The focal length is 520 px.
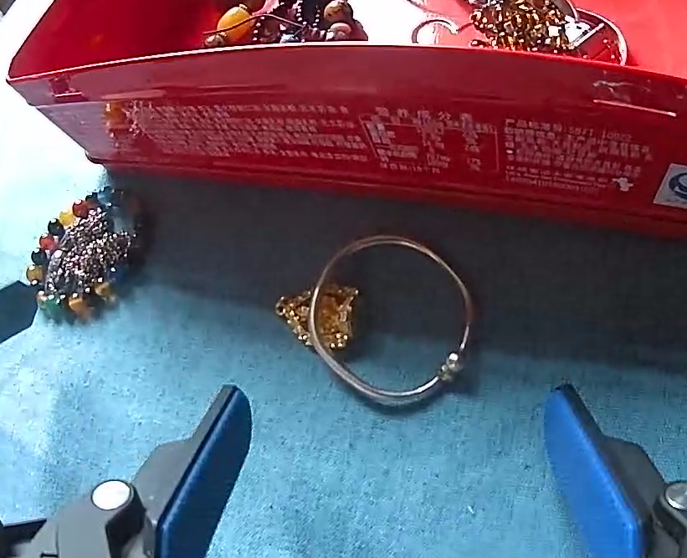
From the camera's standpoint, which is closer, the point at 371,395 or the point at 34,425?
the point at 371,395

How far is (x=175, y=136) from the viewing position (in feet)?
0.515

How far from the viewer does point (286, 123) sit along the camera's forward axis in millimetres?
133

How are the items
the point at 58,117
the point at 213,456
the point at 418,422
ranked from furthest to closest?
the point at 58,117 → the point at 418,422 → the point at 213,456

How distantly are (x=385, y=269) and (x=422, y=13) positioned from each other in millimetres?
110

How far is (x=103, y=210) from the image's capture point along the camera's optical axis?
197 mm

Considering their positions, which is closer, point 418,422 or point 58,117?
point 418,422

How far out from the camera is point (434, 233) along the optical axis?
152 mm

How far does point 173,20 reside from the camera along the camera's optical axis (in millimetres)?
225

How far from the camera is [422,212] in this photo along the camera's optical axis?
6.13 inches

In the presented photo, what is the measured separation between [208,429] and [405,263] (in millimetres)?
80

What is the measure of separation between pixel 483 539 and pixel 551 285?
72 mm

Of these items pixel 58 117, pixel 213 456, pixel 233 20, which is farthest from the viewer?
pixel 233 20

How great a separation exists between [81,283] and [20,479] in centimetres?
8.8

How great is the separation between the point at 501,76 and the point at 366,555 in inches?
4.86

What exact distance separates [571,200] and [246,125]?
92 millimetres

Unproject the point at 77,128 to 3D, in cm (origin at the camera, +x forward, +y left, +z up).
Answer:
(16.9, 10.2, 5.5)

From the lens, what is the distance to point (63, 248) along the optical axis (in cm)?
19.4

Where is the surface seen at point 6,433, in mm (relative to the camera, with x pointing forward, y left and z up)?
(181, 149, -67)

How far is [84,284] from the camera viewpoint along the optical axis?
186mm

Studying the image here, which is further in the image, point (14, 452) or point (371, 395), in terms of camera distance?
point (14, 452)

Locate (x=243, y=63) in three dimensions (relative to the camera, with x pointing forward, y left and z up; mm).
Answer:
(112, 25, 50)

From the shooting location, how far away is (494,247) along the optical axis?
0.145 metres
